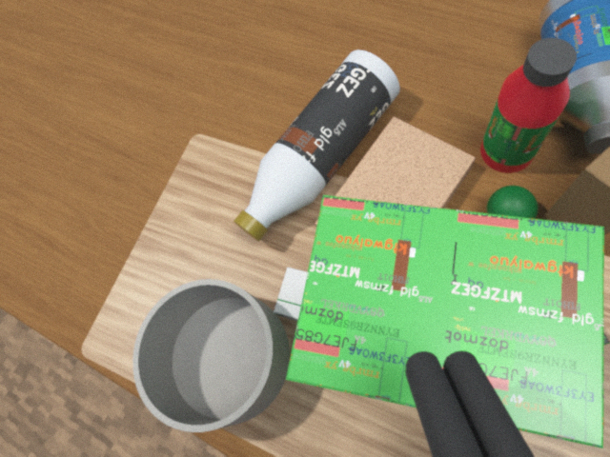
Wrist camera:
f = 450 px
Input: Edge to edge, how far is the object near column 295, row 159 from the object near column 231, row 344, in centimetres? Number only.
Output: 4.7
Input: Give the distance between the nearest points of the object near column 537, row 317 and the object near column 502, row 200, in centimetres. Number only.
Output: 7.8
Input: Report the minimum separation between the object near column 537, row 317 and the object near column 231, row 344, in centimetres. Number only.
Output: 5.5
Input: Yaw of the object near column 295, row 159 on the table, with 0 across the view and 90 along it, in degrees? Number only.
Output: 51
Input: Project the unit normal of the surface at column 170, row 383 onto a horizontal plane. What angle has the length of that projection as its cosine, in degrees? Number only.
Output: 1
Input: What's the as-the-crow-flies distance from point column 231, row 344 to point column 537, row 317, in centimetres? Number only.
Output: 30.7
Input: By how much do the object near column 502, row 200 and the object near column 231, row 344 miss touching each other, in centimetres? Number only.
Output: 20.2
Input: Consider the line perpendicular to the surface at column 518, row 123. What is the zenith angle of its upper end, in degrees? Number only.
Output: 90
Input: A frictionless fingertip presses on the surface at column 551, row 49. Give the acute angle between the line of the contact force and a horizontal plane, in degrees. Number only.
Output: 90
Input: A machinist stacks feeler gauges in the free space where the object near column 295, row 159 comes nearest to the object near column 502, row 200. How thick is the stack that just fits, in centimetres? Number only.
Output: 12.5
